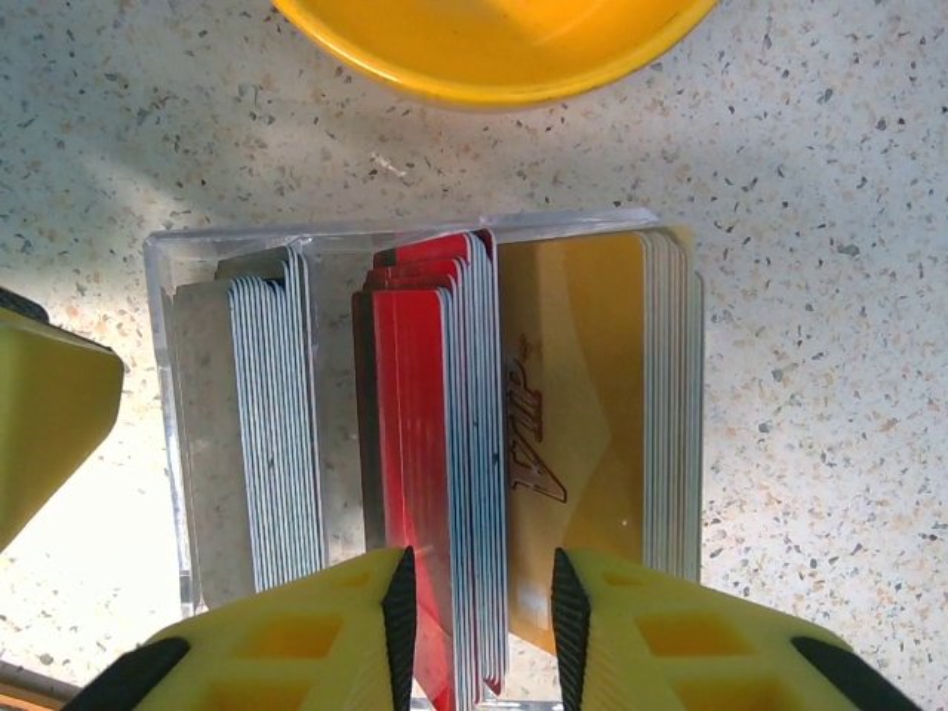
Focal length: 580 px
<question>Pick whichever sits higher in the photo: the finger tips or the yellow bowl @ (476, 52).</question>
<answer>the yellow bowl @ (476, 52)</answer>
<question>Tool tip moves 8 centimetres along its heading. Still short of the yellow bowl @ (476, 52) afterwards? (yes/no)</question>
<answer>yes</answer>
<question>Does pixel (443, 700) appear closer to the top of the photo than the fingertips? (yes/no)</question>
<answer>no</answer>
